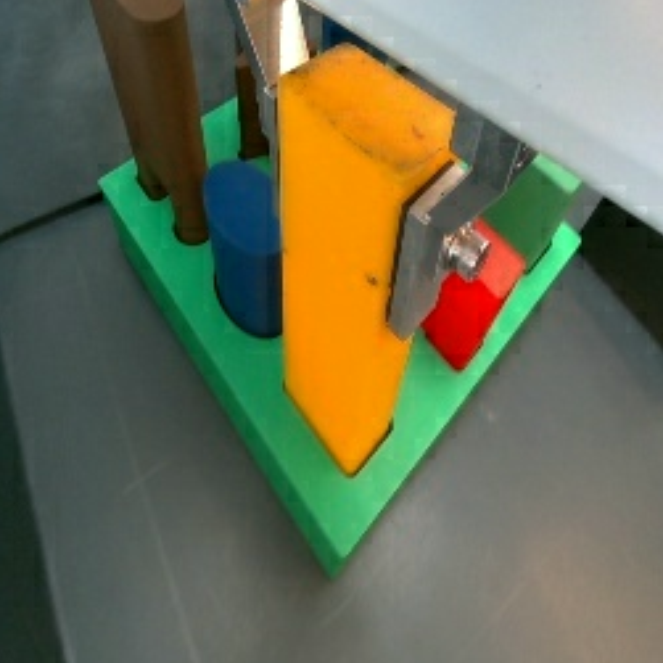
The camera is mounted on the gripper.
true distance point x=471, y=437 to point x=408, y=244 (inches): 7.3
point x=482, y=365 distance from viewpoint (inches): 9.2
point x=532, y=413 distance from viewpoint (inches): 11.0
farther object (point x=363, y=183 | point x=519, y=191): point x=519, y=191
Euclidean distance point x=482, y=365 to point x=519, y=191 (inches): 3.0
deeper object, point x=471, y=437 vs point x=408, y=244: point x=471, y=437
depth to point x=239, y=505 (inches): 9.3
